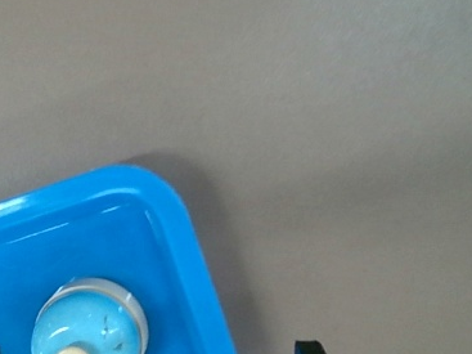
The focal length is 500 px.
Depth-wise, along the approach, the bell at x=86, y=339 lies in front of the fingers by 0.09 metres.
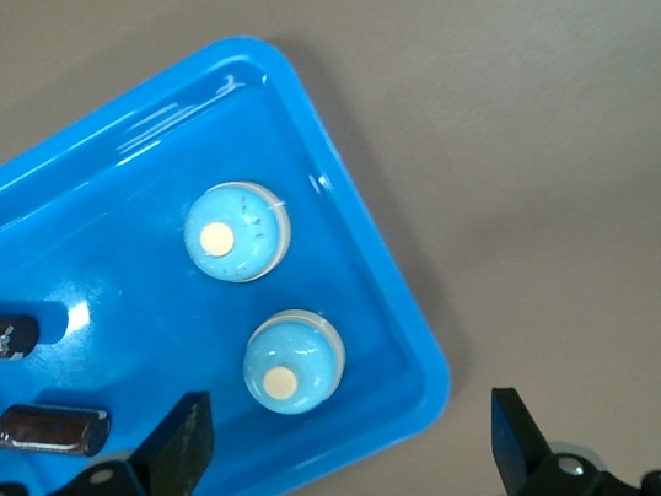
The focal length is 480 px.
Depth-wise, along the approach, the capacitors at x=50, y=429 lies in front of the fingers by 0.13 metres.
